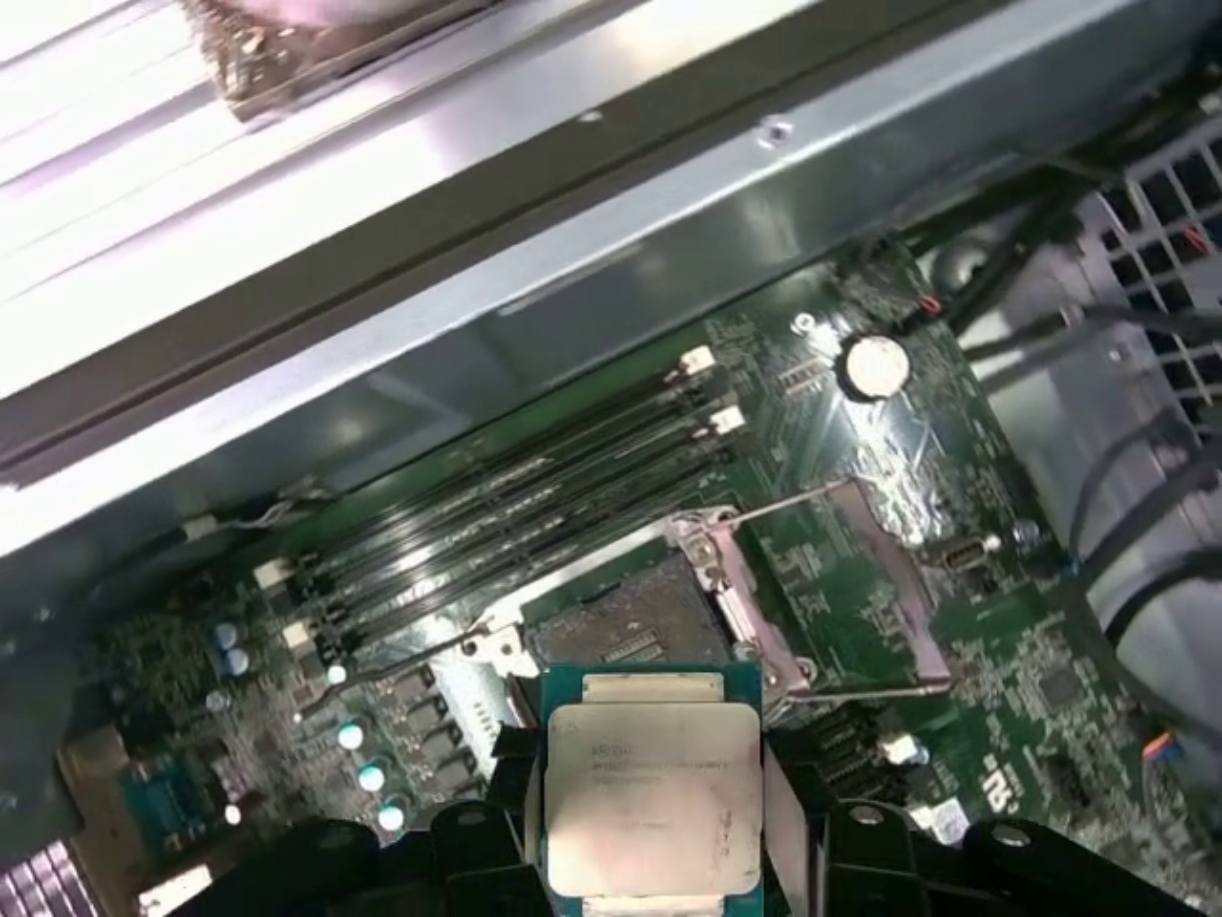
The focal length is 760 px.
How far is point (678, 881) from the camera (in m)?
0.150
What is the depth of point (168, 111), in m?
0.273
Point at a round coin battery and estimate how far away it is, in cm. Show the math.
Position in the image: (877, 362)
Endpoints: (833, 368), (911, 368)
Apparent size = 911 - 833 = 78 px
Physical size ≈ 2.5 cm
Depth = focal length × physical size / apparent size = 760 × 2.5 / 78 = 24.4 cm
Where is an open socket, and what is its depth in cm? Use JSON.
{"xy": [621, 633], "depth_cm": 24.7}
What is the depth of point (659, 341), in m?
0.250
